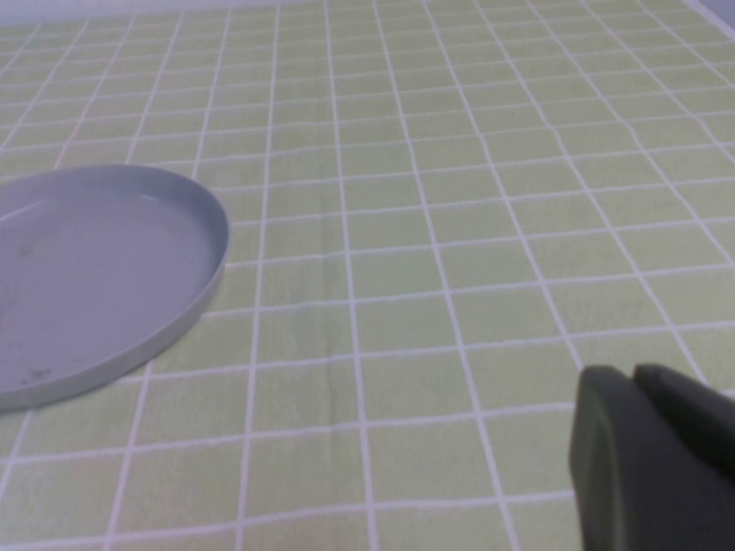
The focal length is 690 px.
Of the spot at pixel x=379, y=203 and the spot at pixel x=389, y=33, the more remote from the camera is the spot at pixel x=389, y=33.
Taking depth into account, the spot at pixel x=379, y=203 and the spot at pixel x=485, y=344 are 13cm apart.
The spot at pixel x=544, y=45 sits 57cm from the camera.
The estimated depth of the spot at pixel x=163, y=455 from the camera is 27cm.
